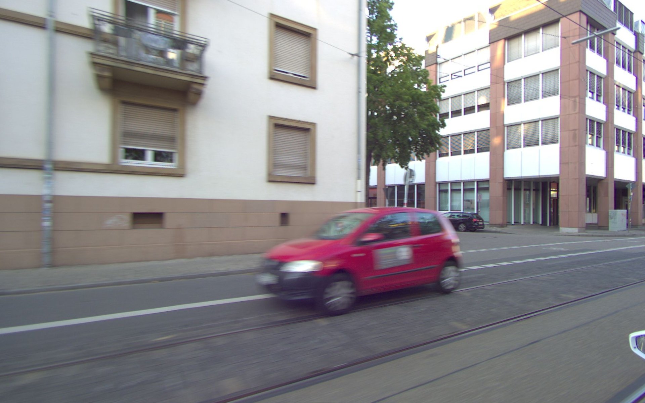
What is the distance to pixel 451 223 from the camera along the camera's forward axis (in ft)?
20.3

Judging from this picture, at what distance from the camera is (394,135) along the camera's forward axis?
2176 centimetres

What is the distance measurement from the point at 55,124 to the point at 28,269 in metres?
3.28

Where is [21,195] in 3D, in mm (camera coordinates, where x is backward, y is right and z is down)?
(-7601, -6981, -183)

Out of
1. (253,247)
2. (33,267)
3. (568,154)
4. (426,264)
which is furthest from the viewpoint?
(568,154)

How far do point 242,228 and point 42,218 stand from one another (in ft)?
15.7

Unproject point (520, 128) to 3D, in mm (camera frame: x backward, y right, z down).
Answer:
(-25573, 15151, -5612)

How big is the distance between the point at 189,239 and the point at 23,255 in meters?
3.58

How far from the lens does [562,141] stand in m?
23.2

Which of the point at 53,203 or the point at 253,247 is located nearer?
the point at 53,203

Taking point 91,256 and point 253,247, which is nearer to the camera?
point 91,256

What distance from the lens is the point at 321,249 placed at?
5.08m

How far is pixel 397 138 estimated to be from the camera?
57.3ft

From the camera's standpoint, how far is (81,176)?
8159mm

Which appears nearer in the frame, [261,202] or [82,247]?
[82,247]

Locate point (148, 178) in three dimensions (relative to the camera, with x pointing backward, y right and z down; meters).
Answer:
(-8.91, -4.74, -0.65)

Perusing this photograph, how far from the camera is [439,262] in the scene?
19.1ft

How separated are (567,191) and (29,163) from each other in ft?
92.5

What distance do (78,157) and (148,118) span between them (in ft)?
6.34

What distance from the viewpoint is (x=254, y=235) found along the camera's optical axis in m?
10.5

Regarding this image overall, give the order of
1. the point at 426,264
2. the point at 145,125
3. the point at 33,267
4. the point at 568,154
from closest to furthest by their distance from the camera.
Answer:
the point at 426,264, the point at 33,267, the point at 145,125, the point at 568,154

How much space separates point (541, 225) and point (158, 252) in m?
26.4

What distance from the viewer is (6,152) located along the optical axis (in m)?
7.46
